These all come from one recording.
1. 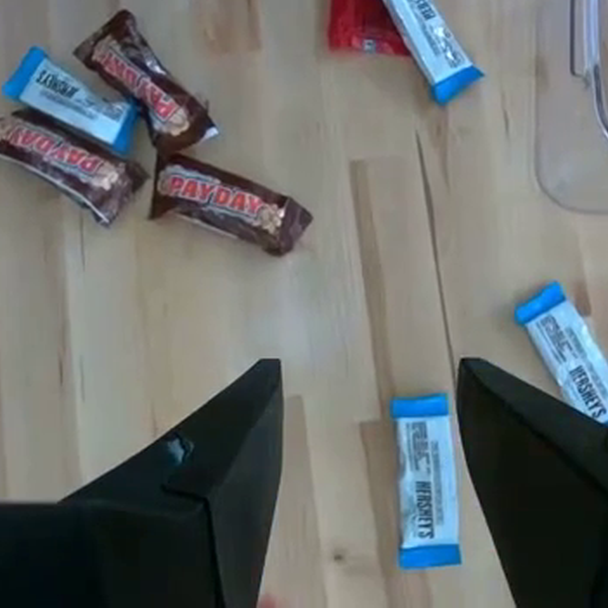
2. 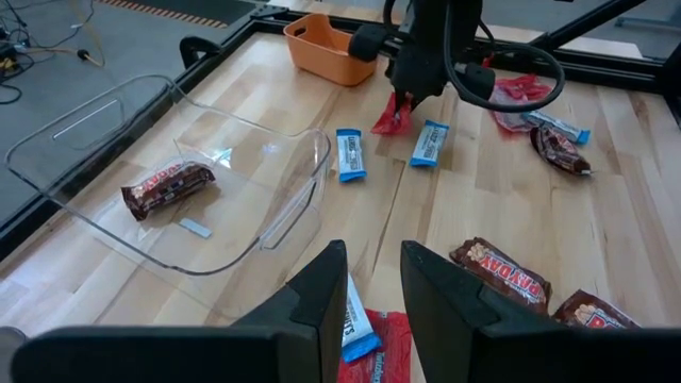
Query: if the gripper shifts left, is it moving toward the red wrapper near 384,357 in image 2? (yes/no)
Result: No
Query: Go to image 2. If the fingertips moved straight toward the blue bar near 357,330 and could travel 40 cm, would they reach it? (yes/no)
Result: Yes
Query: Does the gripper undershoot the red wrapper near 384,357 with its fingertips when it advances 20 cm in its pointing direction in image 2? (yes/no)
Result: No
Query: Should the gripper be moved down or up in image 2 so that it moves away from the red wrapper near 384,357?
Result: Up
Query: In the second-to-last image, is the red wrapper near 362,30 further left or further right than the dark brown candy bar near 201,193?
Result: Right
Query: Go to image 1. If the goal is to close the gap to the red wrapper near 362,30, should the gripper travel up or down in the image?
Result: Up
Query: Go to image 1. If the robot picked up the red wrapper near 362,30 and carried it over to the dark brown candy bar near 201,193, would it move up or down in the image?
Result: Down
